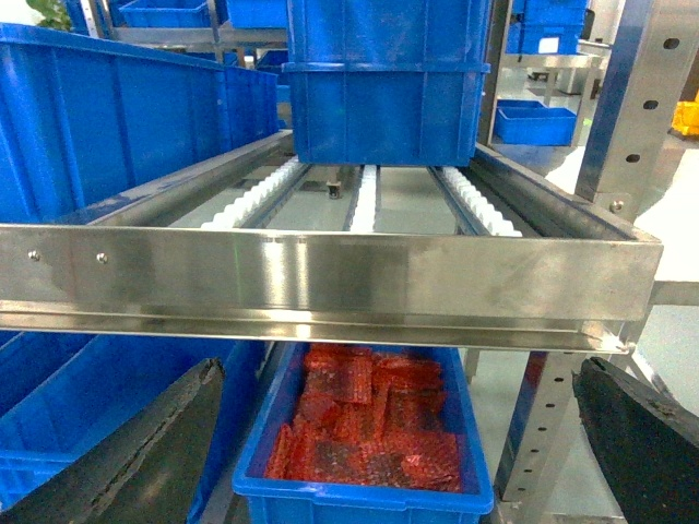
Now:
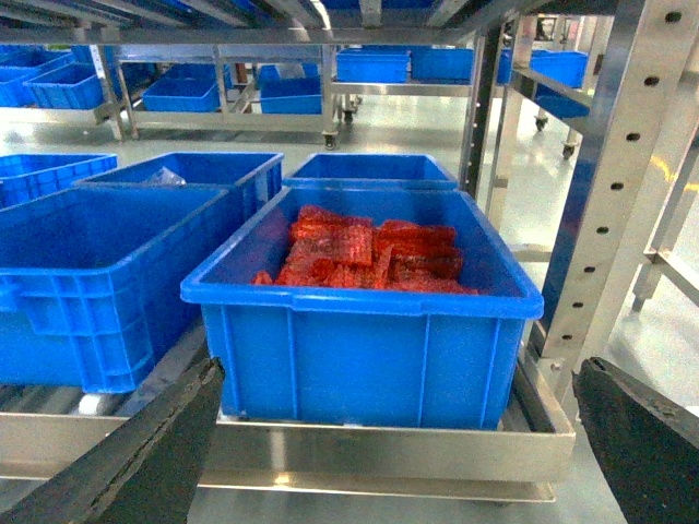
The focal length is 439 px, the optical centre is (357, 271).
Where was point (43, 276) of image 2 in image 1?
hidden
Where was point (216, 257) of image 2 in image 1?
[255, 437]
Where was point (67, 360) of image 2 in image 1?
hidden
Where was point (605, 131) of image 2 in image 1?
[543, 367]
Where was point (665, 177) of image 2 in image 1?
hidden
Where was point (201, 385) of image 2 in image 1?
on the gripper
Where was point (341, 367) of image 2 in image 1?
out of view
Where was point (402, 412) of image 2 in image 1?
out of view
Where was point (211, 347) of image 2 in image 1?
[251, 517]
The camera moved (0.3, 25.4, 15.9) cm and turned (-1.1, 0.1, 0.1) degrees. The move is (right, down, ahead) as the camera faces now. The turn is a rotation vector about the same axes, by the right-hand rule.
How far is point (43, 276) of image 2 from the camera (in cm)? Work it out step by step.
In image 1: hidden, so can't triangulate
Depth by eye: about 46.3 cm
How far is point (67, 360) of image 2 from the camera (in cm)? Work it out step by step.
In image 1: hidden, so can't triangulate
Depth by eye: about 51.5 cm
